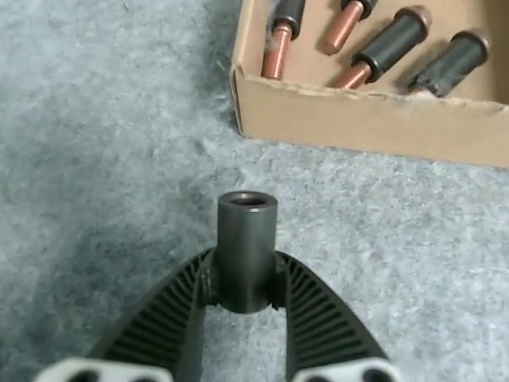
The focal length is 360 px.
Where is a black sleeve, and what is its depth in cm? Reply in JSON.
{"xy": [247, 223], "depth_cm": 10.4}
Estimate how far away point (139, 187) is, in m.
0.165
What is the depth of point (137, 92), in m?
0.185
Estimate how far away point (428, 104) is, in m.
0.131
